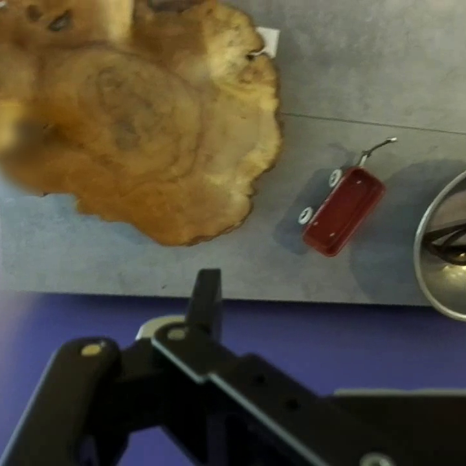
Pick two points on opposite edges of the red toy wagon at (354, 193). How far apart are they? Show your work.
Actual size ≈ 6.2 cm
Edge pixels: (330, 174), (373, 208)
Size in pixels = √((373 - 330)² + (208 - 174)²) = 55 px
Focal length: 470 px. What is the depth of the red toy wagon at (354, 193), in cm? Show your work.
Depth = focal length · actual size / size in pixels = 470 · 6.2 / 55 = 53.0 cm
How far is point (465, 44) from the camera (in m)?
0.51
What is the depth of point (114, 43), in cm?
44.5
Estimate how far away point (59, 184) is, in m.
0.46
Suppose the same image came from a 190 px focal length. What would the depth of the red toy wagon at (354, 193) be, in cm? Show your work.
Depth = focal length · actual size / size in pixels = 190 · 6.2 / 55 = 21.4 cm
